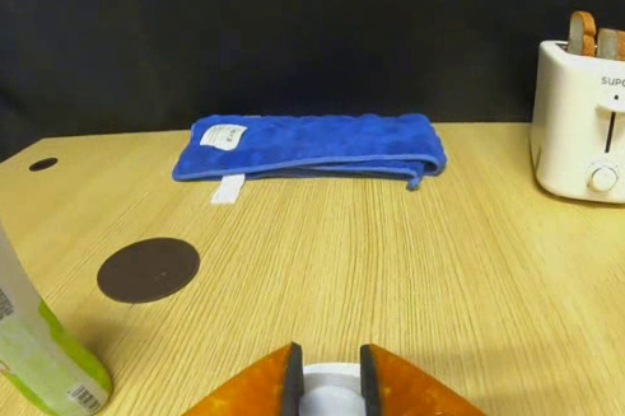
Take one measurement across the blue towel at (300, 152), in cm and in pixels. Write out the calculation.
Real size ≈ 35.9 cm
Edges: (182, 152), (443, 152)
Size in pixels = 443 − 182 = 261 px
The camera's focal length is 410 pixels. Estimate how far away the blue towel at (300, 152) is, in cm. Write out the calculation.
Distance = focal length × real size / size in pixels = 410 × 35.9 / 261 = 56.4 cm
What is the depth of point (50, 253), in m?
0.354
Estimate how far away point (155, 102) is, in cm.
67.3
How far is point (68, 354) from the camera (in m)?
0.163
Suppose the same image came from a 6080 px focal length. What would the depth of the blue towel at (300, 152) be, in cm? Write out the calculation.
Distance = focal length × real size / size in pixels = 6080 × 35.9 / 261 = 836.3 cm
